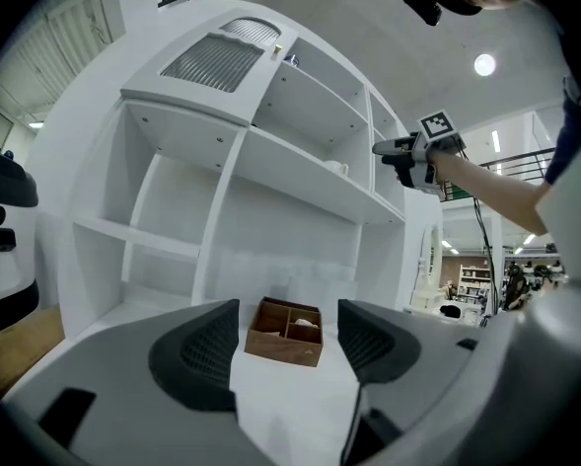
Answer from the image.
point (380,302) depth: 59 centimetres.
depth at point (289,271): 60 centimetres.
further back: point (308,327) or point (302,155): Point (308,327).
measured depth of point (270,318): 43 centimetres.
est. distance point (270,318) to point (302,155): 47 centimetres.
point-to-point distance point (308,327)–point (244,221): 40 centimetres.
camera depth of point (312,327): 37 centimetres.
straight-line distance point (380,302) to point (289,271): 44 centimetres.
